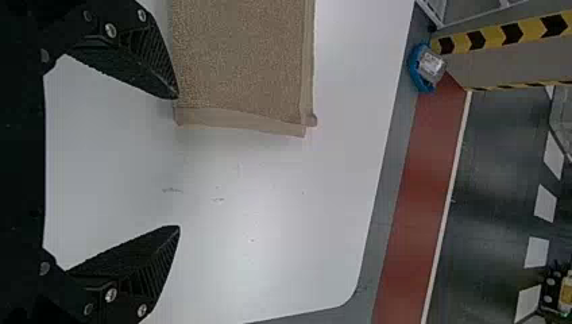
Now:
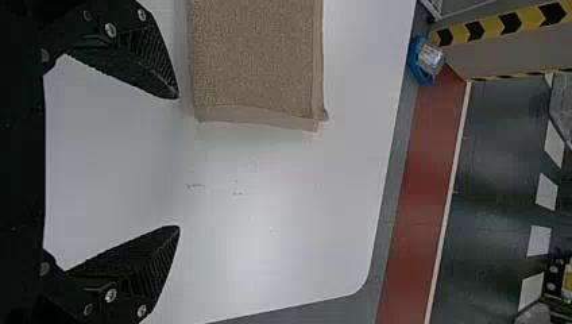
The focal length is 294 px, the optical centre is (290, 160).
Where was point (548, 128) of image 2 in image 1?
[547, 139]
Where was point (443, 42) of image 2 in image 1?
[444, 50]
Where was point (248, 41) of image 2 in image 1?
[233, 41]
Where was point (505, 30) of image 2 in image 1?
[506, 40]
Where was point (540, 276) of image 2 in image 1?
[537, 288]
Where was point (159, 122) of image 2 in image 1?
[135, 122]
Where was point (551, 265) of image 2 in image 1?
[548, 277]
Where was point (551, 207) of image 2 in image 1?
[549, 219]
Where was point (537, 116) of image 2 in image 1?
[537, 127]
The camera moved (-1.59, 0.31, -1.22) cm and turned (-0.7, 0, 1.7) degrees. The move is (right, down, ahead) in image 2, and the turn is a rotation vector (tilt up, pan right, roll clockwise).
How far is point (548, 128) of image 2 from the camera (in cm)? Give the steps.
Same point in image 1: (547, 139)
Lens distortion: small
Without the rotation = (547, 139) rotated by (0.7, 0, -1.7) degrees = (546, 128)
Shift in x = 546 - 548 = -2 px, too small to triangulate
Estimated depth ≈ 514.2 cm
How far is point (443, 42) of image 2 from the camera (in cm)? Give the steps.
Same point in image 1: (444, 50)
Lens distortion: small
Without the rotation = (444, 50) rotated by (0.7, 0, -1.7) degrees = (441, 41)
Shift in x = 441 - 443 = -2 px, too small to triangulate
Estimated depth ≈ 208.5 cm
